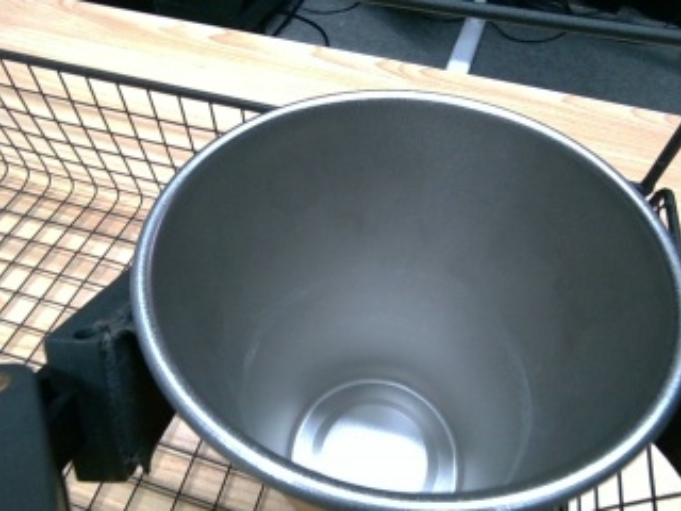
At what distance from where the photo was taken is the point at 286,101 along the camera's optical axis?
28.4 cm

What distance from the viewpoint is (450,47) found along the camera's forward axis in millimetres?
1471

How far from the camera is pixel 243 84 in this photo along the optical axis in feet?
0.96

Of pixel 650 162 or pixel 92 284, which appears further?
pixel 650 162

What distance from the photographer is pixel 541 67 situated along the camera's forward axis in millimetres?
1411

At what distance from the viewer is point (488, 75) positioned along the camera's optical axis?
1.38 m

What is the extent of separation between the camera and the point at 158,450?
165 millimetres

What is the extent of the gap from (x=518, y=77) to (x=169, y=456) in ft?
4.87

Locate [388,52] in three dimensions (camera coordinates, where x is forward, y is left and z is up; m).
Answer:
(1.457, -0.153, 0.644)

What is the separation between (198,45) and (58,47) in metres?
0.09

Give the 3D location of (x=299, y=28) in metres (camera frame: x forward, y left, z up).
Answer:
(1.534, 0.137, 0.753)

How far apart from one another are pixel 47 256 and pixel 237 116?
127 mm

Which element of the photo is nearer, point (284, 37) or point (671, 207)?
point (671, 207)

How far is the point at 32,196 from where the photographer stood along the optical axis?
0.772 feet

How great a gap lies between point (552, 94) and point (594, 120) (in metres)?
0.03

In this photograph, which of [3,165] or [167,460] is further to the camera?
[3,165]

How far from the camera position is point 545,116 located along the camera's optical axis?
27.7 cm
